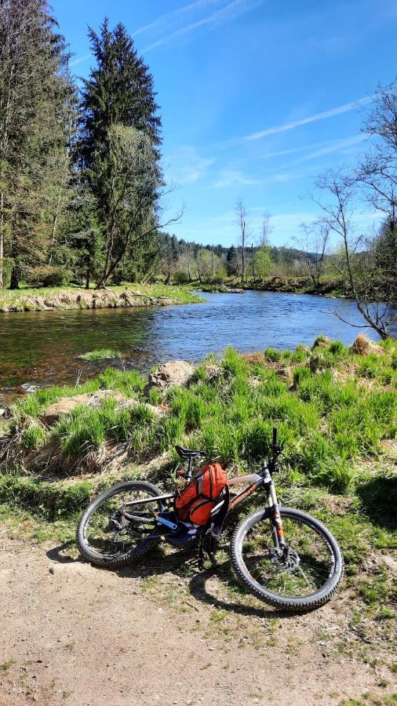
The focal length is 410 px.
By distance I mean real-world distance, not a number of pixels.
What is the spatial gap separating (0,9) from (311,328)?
77.9 feet

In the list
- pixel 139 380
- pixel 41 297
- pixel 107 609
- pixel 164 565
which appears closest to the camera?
pixel 107 609

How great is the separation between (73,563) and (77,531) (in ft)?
1.02

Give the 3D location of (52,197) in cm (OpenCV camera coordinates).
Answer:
(-1030, -1096, 2917)

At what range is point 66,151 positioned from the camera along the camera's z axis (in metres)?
34.5

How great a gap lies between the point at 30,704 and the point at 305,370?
16.8 feet

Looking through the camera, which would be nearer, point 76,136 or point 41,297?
point 41,297

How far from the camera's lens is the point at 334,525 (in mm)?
3521

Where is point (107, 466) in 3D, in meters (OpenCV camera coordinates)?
(-1.07, 1.33, 4.88)

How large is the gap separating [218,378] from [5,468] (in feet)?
10.6

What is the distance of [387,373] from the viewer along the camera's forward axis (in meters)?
6.59

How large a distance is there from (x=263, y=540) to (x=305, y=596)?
0.64m

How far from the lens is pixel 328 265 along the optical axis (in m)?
12.6

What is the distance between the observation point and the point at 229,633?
2.75 m

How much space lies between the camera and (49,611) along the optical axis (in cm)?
302

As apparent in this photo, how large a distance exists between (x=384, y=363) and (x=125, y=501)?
5135mm

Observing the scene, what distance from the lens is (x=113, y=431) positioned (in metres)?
5.16

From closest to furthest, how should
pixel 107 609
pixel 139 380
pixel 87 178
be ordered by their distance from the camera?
pixel 107 609
pixel 139 380
pixel 87 178

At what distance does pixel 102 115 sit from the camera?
37.1 m

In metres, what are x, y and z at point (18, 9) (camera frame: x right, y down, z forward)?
(-9.82, -18.72, 22.61)

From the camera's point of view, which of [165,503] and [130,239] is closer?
[165,503]

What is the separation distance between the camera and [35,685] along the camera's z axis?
2412mm

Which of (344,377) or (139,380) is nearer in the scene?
(344,377)
